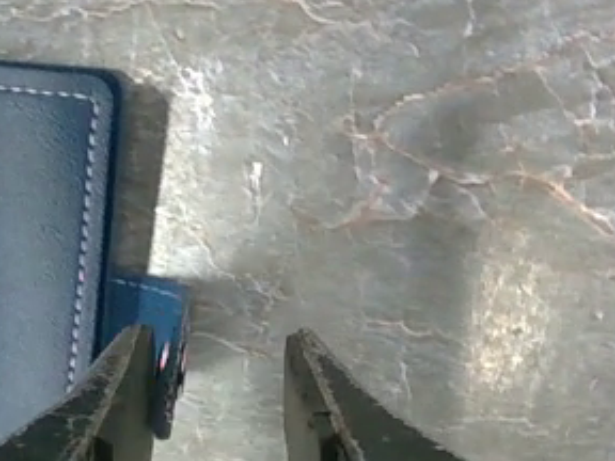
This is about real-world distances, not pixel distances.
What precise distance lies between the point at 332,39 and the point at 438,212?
0.130ft

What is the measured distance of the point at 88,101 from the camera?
0.161 metres

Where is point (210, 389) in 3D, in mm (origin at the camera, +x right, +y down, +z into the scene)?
(-21, 34, 176)

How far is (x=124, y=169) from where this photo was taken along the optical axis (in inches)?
6.80

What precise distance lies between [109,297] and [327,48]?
67 millimetres

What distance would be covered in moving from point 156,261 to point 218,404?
0.108 feet

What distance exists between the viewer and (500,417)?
0.557ft

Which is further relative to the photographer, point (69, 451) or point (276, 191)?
point (276, 191)

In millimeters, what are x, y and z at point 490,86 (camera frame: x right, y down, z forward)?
(34, -27, 163)

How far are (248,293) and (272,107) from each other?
0.038 meters

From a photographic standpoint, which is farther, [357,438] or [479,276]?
[479,276]

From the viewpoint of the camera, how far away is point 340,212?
169mm

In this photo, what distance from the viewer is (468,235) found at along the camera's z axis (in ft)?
0.547

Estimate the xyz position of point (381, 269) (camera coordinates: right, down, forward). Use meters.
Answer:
(0.014, 0.008, 0.169)

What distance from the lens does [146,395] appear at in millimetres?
127

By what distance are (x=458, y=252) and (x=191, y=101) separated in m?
0.061

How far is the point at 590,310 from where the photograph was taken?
16.6 cm

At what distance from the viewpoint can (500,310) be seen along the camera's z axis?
168mm

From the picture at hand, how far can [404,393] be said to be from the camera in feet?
0.562

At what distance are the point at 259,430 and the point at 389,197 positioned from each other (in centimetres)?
5.6

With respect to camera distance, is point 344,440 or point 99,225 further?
point 99,225
